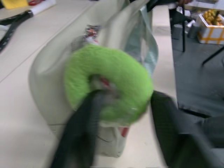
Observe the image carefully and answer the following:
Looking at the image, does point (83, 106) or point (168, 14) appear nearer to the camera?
point (83, 106)

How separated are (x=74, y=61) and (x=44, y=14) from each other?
0.622 meters

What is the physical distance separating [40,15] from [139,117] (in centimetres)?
65.8

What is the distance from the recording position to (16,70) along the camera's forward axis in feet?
1.069

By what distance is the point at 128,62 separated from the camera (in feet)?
0.297

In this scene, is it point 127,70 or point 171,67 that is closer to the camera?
point 127,70

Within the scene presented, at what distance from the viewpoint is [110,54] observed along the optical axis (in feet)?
0.303

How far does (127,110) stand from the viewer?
0.089m

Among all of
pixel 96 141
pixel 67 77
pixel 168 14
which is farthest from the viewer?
pixel 168 14

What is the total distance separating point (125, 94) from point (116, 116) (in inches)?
0.63

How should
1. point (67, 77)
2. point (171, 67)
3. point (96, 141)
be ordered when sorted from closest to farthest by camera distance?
point (96, 141)
point (67, 77)
point (171, 67)

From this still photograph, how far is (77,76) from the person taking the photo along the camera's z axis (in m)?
0.098

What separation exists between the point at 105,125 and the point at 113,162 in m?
0.113

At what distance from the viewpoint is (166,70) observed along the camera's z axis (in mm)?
316

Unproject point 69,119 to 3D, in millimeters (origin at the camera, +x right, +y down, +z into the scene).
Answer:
(-22, 18, 72)

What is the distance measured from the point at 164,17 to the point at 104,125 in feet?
1.922

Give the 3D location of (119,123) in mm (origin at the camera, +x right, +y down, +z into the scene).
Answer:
(5, 27, 97)

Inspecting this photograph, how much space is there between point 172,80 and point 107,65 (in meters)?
0.238

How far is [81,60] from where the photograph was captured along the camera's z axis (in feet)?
0.315

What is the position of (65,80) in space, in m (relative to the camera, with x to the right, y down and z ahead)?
(-0.033, -0.003, 0.099)

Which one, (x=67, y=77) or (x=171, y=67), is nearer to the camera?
(x=67, y=77)

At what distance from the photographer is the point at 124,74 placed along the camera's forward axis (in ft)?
0.294

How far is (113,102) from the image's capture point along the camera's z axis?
94 millimetres
